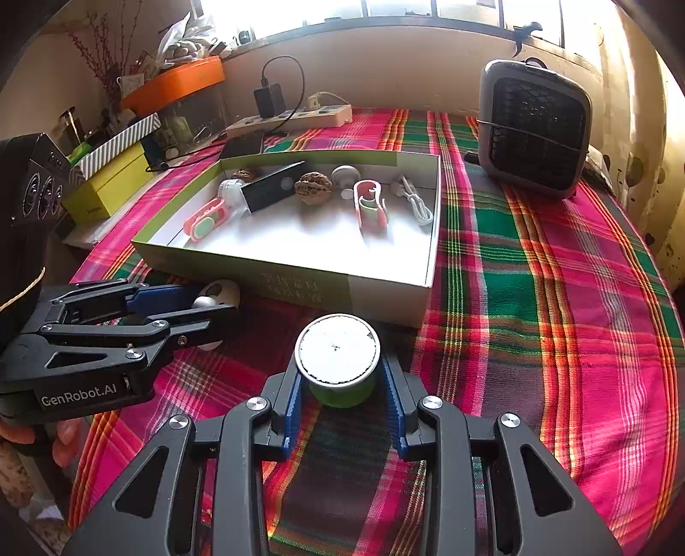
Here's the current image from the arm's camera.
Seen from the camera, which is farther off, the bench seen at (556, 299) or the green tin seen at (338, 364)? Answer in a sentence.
Seen from the camera, of the bench seen at (556, 299) and the green tin seen at (338, 364) the further one is the bench.
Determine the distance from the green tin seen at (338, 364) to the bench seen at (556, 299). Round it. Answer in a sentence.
Measured in 3D, the distance from the green tin seen at (338, 364) to the bench seen at (556, 299) is 15cm.
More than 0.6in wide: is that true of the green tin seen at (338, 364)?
yes
